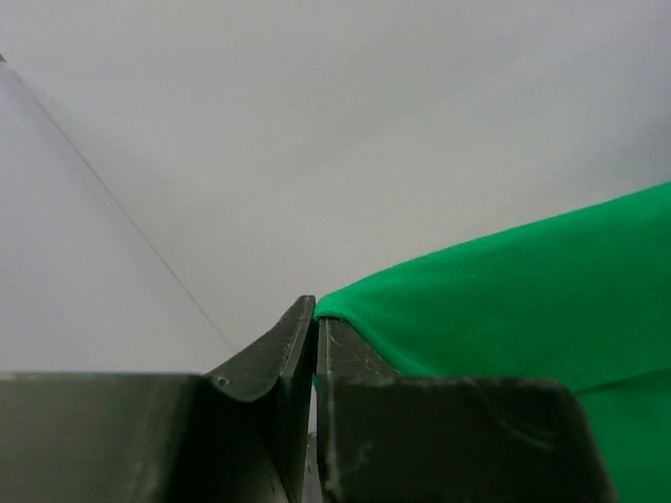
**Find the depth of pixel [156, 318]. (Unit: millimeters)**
It's about 652 millimeters away.

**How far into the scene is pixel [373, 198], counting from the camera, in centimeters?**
That's 79.7 centimeters.

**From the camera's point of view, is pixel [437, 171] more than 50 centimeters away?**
yes

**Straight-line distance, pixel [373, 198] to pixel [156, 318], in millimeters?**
That's roughly 443 millimeters.

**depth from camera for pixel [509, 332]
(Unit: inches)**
About 6.0 inches.

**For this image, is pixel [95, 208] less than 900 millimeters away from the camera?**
yes

